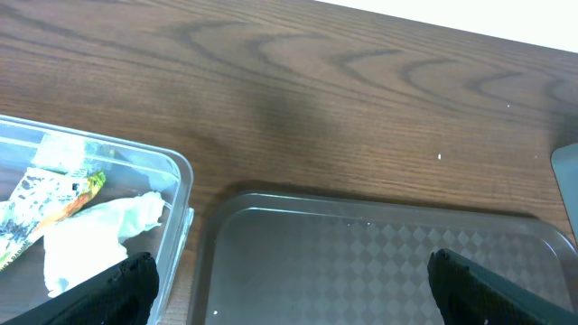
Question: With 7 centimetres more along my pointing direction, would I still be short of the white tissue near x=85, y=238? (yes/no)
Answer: Yes

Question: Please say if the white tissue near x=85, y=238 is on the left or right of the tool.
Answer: Left

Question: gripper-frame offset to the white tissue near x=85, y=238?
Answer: Left 16.1 centimetres, then down 8.2 centimetres, then forward 10.8 centimetres

